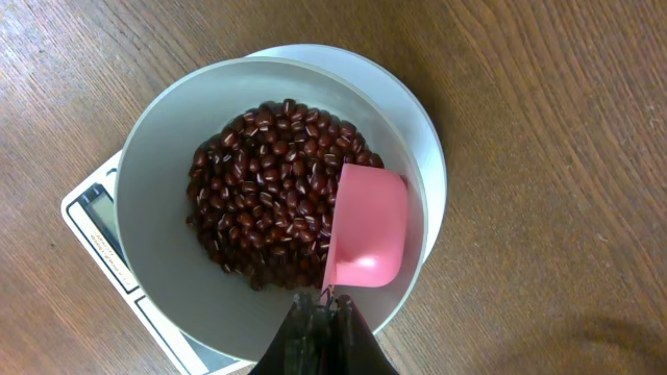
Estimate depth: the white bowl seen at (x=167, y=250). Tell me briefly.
It's roughly 0.149m from the lens.

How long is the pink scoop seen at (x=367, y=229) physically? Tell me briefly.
0.044m, roughly.

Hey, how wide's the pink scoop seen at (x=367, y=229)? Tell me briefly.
Maybe 0.027m.

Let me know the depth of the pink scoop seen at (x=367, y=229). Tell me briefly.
0.119m, roughly.

